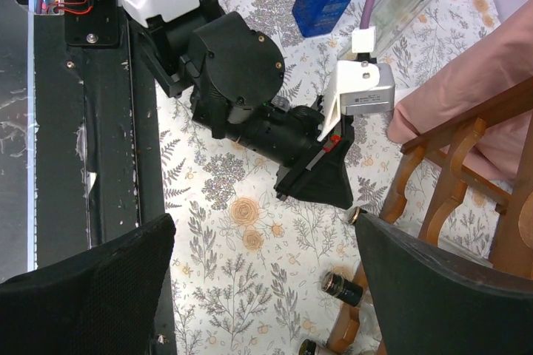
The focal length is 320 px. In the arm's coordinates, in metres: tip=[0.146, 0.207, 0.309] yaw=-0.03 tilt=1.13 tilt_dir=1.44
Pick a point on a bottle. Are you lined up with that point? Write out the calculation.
Bottle: pixel (344, 290)
Spot straight below the gripper: (220, 247)
Gap right in the picture ≈ 0.162 m
Gap up in the picture ≈ -0.055 m
Picture right, in the arm's axes = (cos(yaw), sin(yaw)) = (cos(-0.03), sin(-0.03)) = (1.000, -0.030)
Picture up, in the arm's axes = (-sin(yaw), cos(yaw)) = (0.030, 1.000)
Move = gap right × picture right + gap up × picture up = 0.162 × (1.000, -0.030) + (-0.055) × (0.030, 1.000) = (0.160, -0.060) m
Target = tip + move = (0.146, 0.207) + (0.160, -0.060) = (0.306, 0.147) m
Distance to move = √(0.160² + (-0.060)²) = 0.171 m
Lined up (within 0.02 m)? 0.171 ≥ 0.02, so no
